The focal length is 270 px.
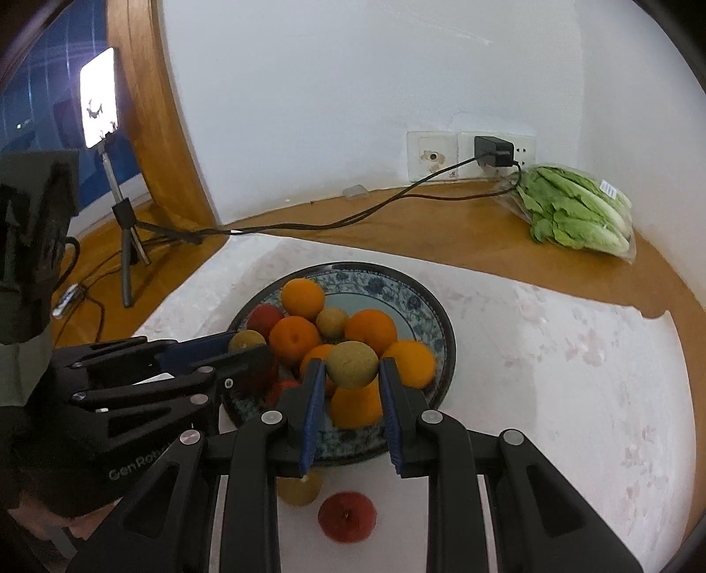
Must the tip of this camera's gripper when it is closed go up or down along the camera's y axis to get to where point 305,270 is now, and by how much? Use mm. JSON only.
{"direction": "up", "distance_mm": 61}

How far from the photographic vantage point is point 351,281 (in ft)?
0.81

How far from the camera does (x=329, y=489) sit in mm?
132

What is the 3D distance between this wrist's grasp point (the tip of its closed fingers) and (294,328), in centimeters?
6.7

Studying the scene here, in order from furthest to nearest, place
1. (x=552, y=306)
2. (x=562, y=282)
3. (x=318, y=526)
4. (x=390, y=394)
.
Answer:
(x=562, y=282)
(x=552, y=306)
(x=318, y=526)
(x=390, y=394)

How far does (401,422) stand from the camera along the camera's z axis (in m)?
0.08

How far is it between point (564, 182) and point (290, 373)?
39.8 cm

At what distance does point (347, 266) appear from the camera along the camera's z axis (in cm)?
25.1

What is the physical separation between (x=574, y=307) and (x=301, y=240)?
0.31 m

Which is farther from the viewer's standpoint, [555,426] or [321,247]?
[321,247]

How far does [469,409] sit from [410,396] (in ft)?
0.32

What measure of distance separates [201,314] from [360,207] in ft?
0.86

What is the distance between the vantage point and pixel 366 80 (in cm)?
30.2

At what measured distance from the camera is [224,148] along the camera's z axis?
0.33 metres

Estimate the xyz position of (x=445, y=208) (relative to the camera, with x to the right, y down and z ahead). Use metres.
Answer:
(0.130, -0.125, 0.356)

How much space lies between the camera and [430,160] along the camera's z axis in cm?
39.4

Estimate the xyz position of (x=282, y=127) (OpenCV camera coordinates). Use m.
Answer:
(-0.105, -0.249, 0.335)

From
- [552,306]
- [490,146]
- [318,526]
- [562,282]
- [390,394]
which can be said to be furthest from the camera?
[490,146]

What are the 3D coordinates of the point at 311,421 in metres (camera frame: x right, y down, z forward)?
(-0.014, 0.041, 0.081)

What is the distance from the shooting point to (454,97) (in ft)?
1.07

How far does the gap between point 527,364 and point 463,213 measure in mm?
241

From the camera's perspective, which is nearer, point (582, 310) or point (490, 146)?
point (582, 310)

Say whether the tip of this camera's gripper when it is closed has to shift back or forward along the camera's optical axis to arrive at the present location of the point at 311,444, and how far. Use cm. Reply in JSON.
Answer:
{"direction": "back", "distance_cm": 5.4}

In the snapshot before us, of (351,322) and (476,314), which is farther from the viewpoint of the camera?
(476,314)

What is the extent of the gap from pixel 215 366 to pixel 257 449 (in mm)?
65

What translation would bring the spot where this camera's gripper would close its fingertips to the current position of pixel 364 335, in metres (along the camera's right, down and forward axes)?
(0.006, -0.011, 0.045)

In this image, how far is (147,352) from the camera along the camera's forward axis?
0.12 m
